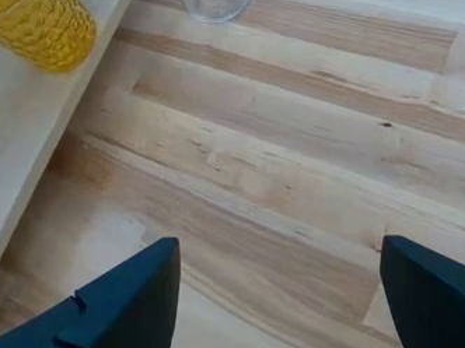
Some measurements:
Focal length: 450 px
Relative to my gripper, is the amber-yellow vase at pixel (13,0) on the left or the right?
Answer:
left
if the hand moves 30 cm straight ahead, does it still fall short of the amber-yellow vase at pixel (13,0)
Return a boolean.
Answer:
false
